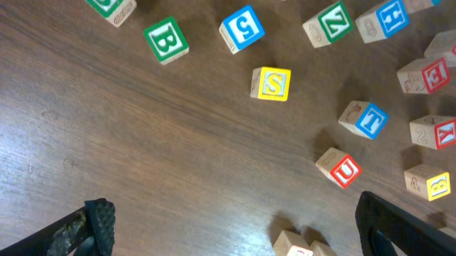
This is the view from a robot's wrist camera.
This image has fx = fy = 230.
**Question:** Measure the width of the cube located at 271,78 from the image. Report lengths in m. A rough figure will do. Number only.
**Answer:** 0.04

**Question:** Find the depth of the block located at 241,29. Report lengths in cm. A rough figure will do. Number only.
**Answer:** 21

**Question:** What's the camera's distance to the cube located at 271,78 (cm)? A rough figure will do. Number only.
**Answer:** 22

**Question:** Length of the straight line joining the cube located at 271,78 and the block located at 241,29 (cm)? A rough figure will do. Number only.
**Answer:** 5

